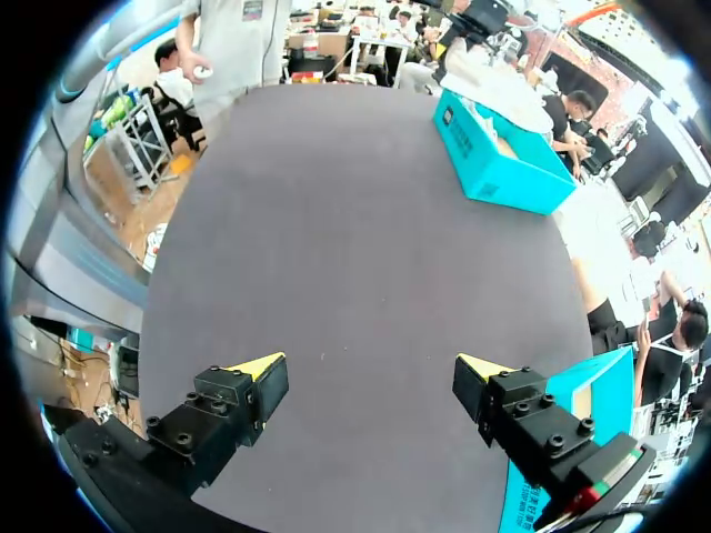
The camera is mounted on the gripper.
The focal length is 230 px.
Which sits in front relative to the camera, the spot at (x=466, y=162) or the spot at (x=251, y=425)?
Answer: The spot at (x=251, y=425)
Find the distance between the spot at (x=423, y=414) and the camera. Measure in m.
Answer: Roughly 0.288 metres
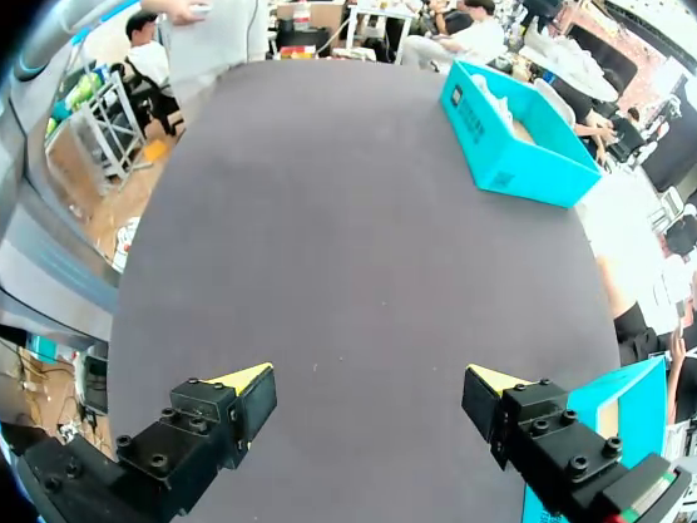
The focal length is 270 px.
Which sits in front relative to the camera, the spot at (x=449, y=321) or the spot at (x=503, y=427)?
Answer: The spot at (x=503, y=427)
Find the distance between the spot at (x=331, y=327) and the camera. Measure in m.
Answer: Roughly 0.326 metres
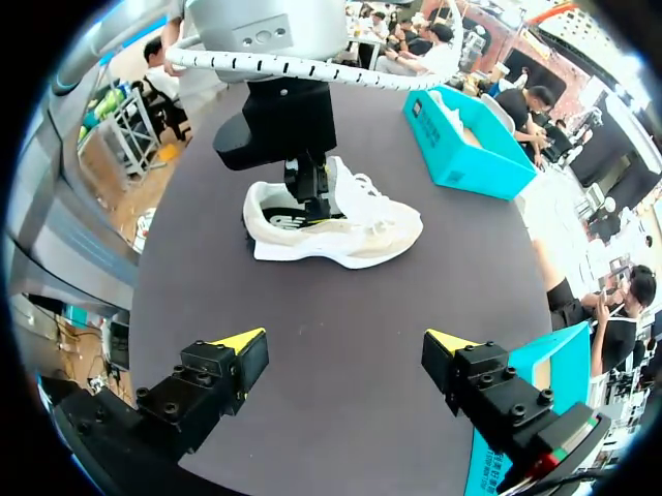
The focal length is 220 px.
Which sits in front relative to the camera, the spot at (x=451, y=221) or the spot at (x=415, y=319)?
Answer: The spot at (x=415, y=319)
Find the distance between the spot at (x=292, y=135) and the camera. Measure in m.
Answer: Roughly 0.148 metres
